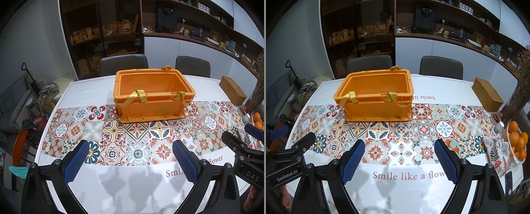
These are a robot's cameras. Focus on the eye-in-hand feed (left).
**Question:** Tell me if the orange plastic crate at <152, 107> is nearer to the camera than 220 millimetres. (Y/N)
**Answer:** N

**Question:** Tell me if the spot at pixel <166, 182> is nearer to the camera than 480 millimetres. (Y/N)
**Answer:** Y

**Question:** Tell me if the spot at pixel <51, 87> is nearer to the camera than 400 millimetres. (Y/N)
**Answer:** N

**Question:** Tell me if the spot at pixel <101, 62> is nearer to the camera than 1000 millimetres. (Y/N)
**Answer:** Y

**Question:** Tell me if the spot at pixel <160, 170> is nearer to the camera than 600 millimetres. (Y/N)
**Answer:** Y

**Question:** Tell me if the spot at pixel <145, 120> is nearer to the camera than 230 millimetres. (Y/N)
**Answer:** N

**Question:** Give me the range from the camera to the spot at pixel <151, 59>. I need it in mm. No need to be exact. Say it as you would aloud.
**Answer:** nine hundred fifty-eight millimetres

**Question:** Guess how far the spot at pixel <78, 165> is from the lens. I need it in mm. No need to be exact. Say it as you would aloud.
**Answer:** eighty-one millimetres

